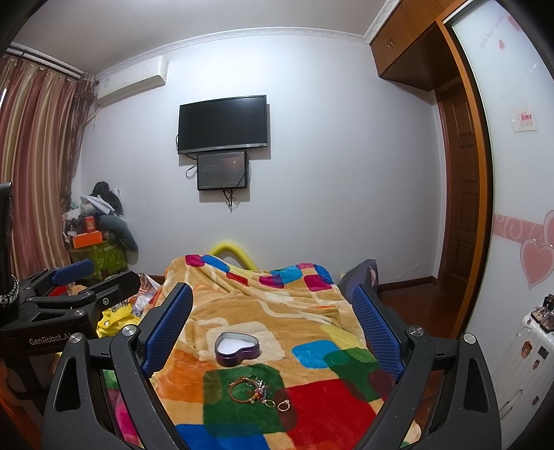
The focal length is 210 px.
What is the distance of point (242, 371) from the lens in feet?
1.198

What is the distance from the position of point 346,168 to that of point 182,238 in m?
1.503

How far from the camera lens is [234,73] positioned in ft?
4.909

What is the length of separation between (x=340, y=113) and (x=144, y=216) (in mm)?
1941

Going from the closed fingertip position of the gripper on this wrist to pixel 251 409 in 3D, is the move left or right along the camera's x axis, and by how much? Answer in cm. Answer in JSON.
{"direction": "left", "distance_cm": 3.1}

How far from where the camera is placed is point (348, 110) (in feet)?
5.051

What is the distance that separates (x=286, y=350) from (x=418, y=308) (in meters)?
1.626

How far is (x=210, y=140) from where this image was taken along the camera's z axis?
153.4 centimetres

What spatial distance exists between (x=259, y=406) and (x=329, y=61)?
2.253 metres

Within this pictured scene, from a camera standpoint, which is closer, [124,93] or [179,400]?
[179,400]

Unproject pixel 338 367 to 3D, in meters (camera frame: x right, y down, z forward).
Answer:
(0.141, 0.286, 0.361)

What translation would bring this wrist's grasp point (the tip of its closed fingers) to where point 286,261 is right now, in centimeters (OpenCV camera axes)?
(13.5, 22.9, 163.7)

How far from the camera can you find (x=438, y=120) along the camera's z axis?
1.460 meters

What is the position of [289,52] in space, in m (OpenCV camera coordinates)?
(0.175, -1.611, 1.449)

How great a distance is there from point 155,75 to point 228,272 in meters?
1.848

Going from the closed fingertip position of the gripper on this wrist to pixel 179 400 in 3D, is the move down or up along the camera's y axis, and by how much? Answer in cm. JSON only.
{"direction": "down", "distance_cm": 25.3}

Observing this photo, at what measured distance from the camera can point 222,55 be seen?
1.458 metres

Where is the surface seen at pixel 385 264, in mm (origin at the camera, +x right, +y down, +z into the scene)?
(1078, 327, 1769)

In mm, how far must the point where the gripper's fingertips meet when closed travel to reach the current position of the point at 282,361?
367

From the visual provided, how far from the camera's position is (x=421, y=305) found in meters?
1.452

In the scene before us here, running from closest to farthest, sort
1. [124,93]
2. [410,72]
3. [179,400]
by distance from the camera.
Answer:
[179,400] → [410,72] → [124,93]

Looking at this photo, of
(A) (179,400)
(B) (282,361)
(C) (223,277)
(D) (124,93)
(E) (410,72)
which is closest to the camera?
(A) (179,400)

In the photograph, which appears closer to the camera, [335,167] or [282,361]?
[282,361]

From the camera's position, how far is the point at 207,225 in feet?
5.662

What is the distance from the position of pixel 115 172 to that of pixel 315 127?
191.0 centimetres

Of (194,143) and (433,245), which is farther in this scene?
(433,245)

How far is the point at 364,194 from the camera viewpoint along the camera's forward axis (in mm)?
1659
